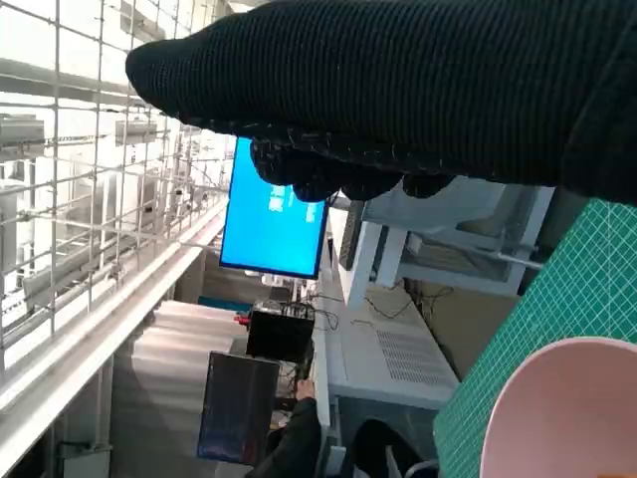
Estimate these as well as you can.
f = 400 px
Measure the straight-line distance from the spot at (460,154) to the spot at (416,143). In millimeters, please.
7 millimeters.

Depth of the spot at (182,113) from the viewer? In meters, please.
0.081 meters.

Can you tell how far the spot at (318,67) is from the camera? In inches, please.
2.6 inches.

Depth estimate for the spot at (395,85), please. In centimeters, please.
6.2 centimeters.

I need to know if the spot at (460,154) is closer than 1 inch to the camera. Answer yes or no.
No.

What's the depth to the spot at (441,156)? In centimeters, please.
6.5 centimeters.

